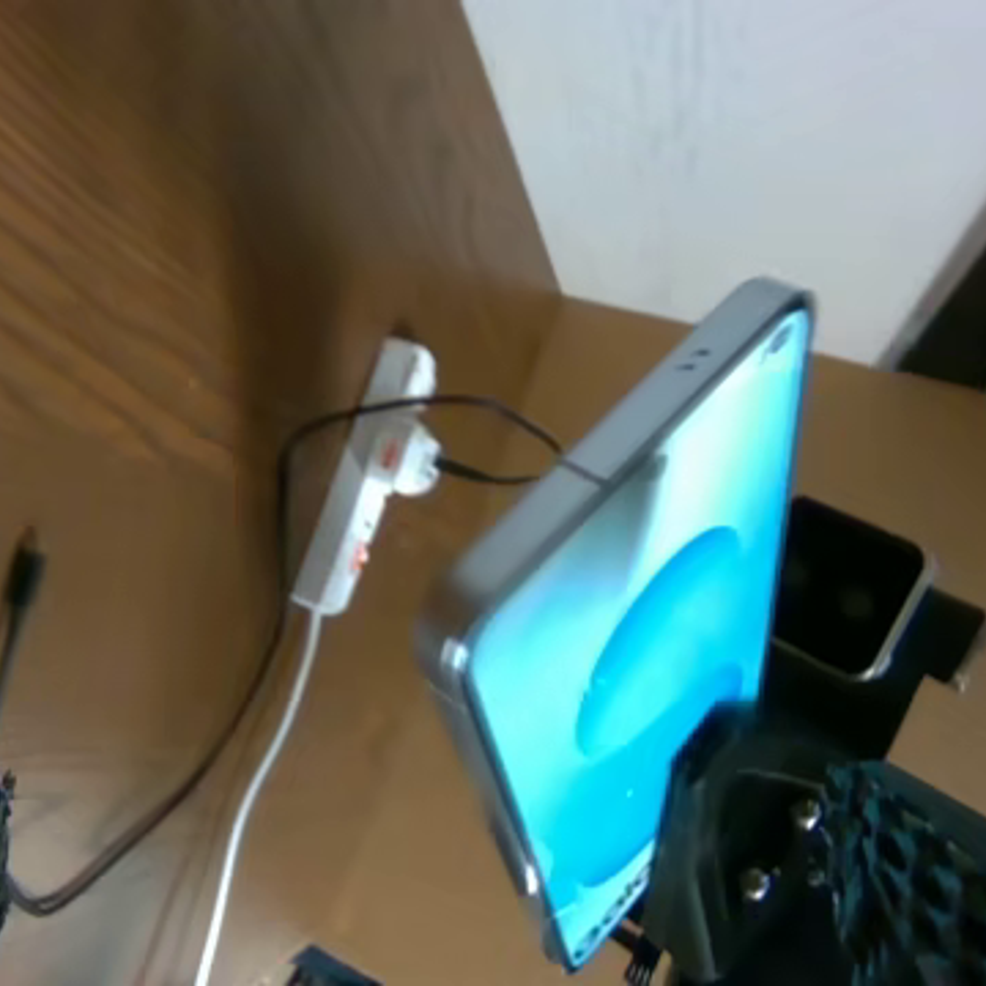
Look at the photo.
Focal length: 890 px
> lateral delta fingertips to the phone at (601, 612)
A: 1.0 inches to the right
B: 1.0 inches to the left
A
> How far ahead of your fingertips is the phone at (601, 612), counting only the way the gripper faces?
1.0 inches
